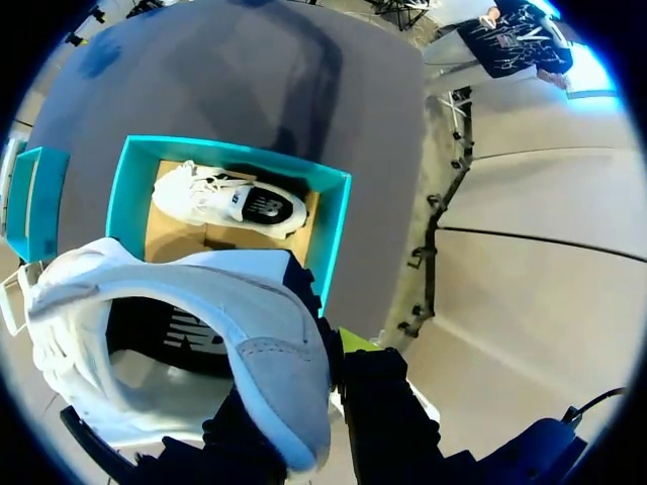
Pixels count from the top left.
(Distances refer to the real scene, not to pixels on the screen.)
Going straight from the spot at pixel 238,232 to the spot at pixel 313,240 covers 14.9 centimetres.
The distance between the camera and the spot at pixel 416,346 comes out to 138.4 centimetres.
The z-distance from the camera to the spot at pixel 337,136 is 42.6 centimetres.
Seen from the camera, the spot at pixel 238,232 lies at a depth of 39.4 centimetres.
